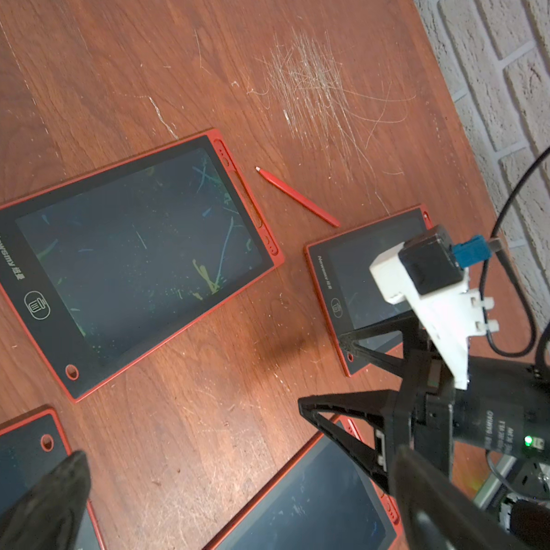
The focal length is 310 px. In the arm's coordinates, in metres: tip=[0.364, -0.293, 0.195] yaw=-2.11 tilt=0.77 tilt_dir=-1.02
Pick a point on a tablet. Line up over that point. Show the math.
Tablet: at (123, 250)
Spot straight below the gripper: (157, 390)
Offset right in the image ≈ -0.033 m
Offset up in the image ≈ 0.105 m
Image right, in the arm's axes = (cos(yaw), sin(yaw)) = (cos(-2.11), sin(-2.11)) = (-0.513, -0.858)
Image up, in the arm's axes = (-sin(yaw), cos(yaw)) = (0.858, -0.513)
Move = offset right × image right + offset up × image up = -0.033 × (-0.513, -0.858) + 0.105 × (0.858, -0.513) = (0.107, -0.026) m
New position = tip + move = (0.364, -0.293) + (0.107, -0.026) = (0.471, -0.319) m
Length of the move = √(0.107² + (-0.026)²) = 0.110 m
Lined up before moving (within 0.02 m)? 0.110 ≥ 0.02, so no
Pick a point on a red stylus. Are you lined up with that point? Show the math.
Red stylus: at (270, 178)
Spot straight below the gripper: (157, 390)
Offset right in the image ≈ 0.105 m
Offset up in the image ≈ 0.195 m
Image right, in the arm's axes = (cos(yaw), sin(yaw)) = (cos(-2.11), sin(-2.11)) = (-0.513, -0.858)
Image up, in the arm's axes = (-sin(yaw), cos(yaw)) = (0.858, -0.513)
Move = offset right × image right + offset up × image up = 0.105 × (-0.513, -0.858) + 0.195 × (0.858, -0.513) = (0.113, -0.190) m
New position = tip + move = (0.364, -0.293) + (0.113, -0.190) = (0.477, -0.483) m
Length of the move = √(0.113² + (-0.190)²) = 0.221 m
Lined up (within 0.02 m)? 0.221 ≥ 0.02, so no
